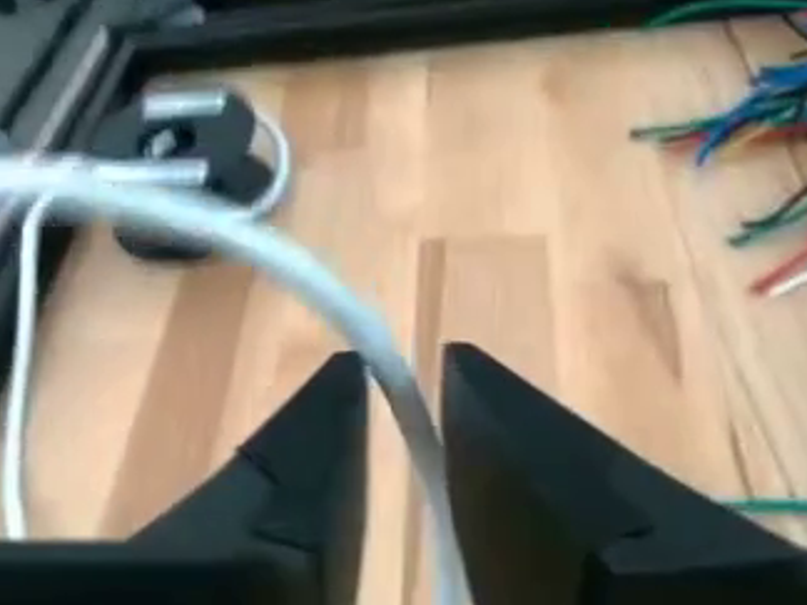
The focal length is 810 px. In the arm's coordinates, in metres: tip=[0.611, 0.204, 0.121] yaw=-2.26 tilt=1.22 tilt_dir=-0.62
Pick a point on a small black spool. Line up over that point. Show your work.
Small black spool: pixel (158, 133)
Spot straight below the gripper: below the picture
Gap right in the picture: about -0.098 m
Gap up in the picture: about 0.201 m
Picture right, in the arm's axes = (cos(yaw), sin(yaw)) = (cos(-2.26), sin(-2.26)) = (-0.636, -0.772)
Picture up, in the arm's axes = (-sin(yaw), cos(yaw)) = (0.772, -0.636)
Move = gap right * picture right + gap up * picture up = -0.098 * (-0.636, -0.772) + 0.201 * (0.772, -0.636) = (0.217, -0.052) m
Goal = tip + move = (0.611, 0.204) + (0.217, -0.052) = (0.828, 0.152) m
Distance to move = sqrt(0.217^2 + (-0.052)^2) = 0.223 m
Already lined up (within 0.02 m)? 0.223 >= 0.02, so no
